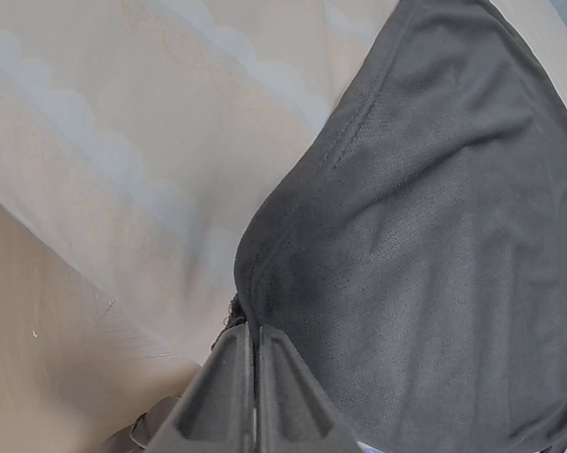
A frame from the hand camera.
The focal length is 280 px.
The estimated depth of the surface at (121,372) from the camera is 451 mm.
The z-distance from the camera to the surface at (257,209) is 113 mm.
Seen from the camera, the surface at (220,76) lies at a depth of 110 mm.
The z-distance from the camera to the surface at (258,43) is 119 mm.
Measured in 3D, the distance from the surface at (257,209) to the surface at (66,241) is 84 mm.
